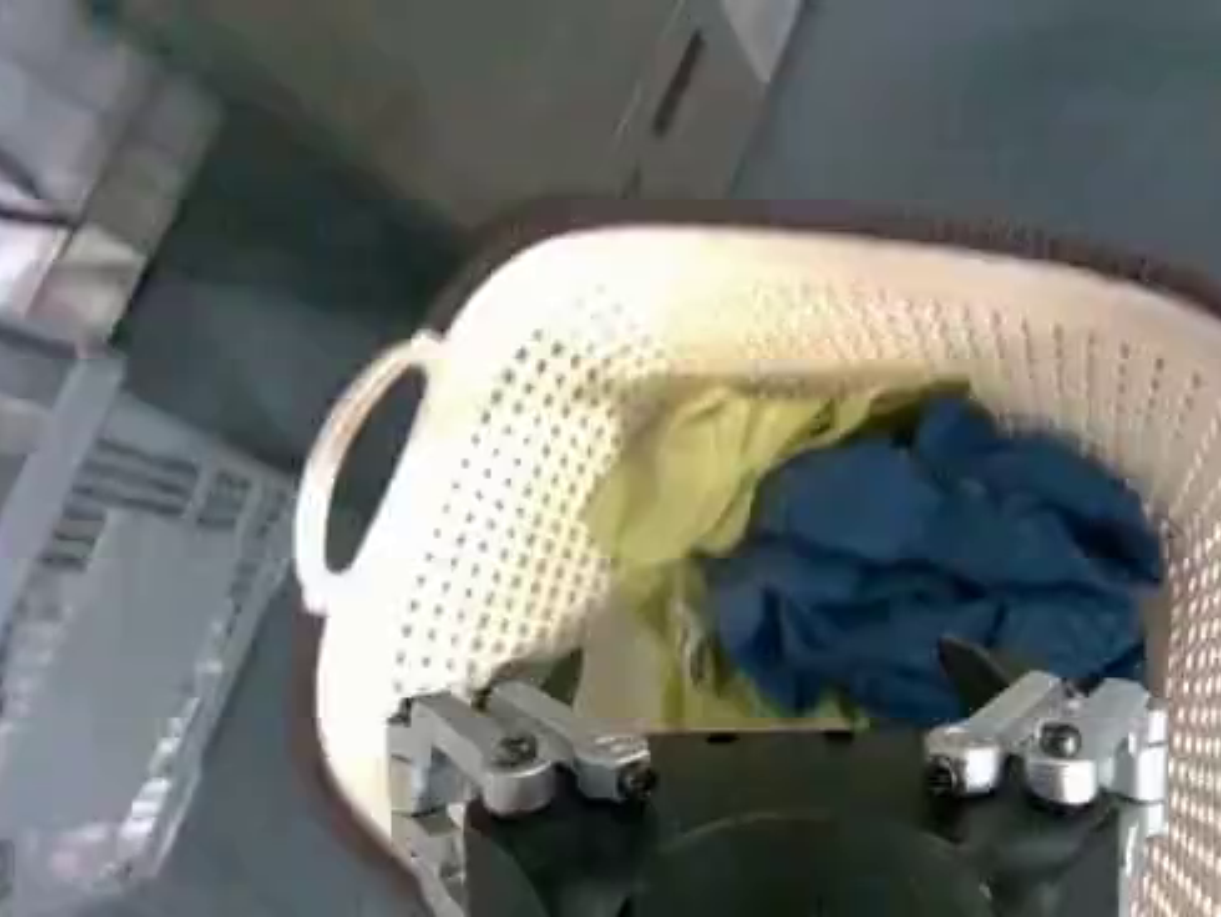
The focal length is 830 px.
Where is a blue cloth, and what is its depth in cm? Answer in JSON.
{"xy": [960, 534], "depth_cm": 43.5}
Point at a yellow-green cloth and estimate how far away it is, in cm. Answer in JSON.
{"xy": [671, 497], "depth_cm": 50.0}
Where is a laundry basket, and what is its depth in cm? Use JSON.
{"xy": [626, 300], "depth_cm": 44.3}
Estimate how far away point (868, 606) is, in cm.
45.2
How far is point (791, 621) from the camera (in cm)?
45.5
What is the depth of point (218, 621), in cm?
60.6
